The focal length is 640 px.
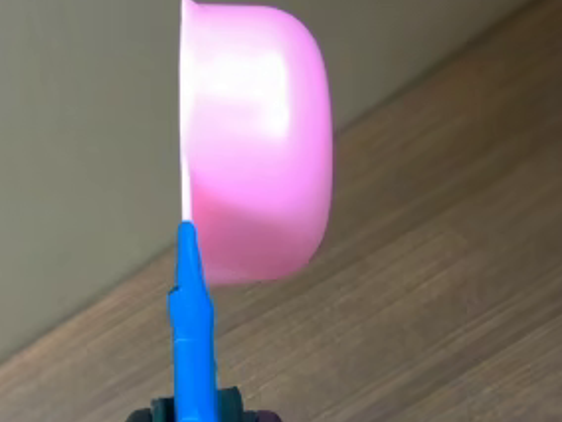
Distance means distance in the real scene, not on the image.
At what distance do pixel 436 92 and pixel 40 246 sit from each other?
0.382 meters

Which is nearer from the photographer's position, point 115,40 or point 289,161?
point 289,161

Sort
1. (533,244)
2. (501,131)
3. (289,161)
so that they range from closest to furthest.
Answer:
(289,161), (533,244), (501,131)

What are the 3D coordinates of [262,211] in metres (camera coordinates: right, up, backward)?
(-0.004, 0.000, -0.136)

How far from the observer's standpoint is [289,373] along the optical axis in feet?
1.586

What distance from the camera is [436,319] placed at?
0.478m

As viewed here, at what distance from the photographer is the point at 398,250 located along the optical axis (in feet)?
1.711

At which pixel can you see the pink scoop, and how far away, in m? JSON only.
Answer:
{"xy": [254, 139], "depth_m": 0.133}

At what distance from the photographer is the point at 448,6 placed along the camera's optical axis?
59.8 cm

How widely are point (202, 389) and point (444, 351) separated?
40.6 centimetres

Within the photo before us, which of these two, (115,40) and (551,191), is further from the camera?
(551,191)

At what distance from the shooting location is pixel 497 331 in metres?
0.461

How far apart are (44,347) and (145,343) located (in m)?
0.104

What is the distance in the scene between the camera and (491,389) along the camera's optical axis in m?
0.439

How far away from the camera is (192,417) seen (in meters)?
0.078

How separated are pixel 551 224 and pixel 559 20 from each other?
231mm

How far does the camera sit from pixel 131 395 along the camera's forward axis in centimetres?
50.8

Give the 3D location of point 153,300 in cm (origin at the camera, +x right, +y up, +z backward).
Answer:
(-11.4, -7.9, -56.1)
